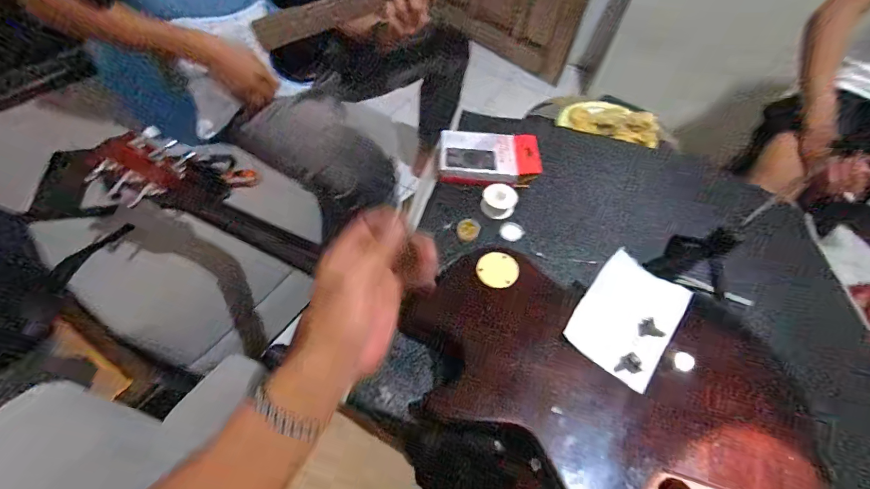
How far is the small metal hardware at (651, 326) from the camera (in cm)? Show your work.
Opposite edges: (638, 333), (665, 333)
Actual span ≈ 3.2 cm
Span in the image = 665 - 638 = 27 px
Focal length ≈ 380 px
Depth = focal length · actual span / span in the image = 380 · 3.2 / 27 = 45.0 cm
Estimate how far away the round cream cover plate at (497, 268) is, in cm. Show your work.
Opposite edges: (475, 270), (519, 270)
Actual span ≈ 5.8 cm
Span in the image = 519 - 475 = 44 px
Depth = focal length · actual span / span in the image = 380 · 5.8 / 44 = 50.1 cm
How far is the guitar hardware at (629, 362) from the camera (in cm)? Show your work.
Opposite edges: (613, 369), (642, 369)
Actual span ≈ 3.2 cm
Span in the image = 642 - 613 = 29 px
Depth = focal length · actual span / span in the image = 380 · 3.2 / 29 = 41.9 cm
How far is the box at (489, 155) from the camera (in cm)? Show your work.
Opposite edges: (436, 156), (541, 161)
Actual span ≈ 18.9 cm
Span in the image = √((541 - 436)² + (161 - 156)²) = 105 px
Depth = focal length · actual span / span in the image = 380 · 18.9 / 105 = 68.4 cm
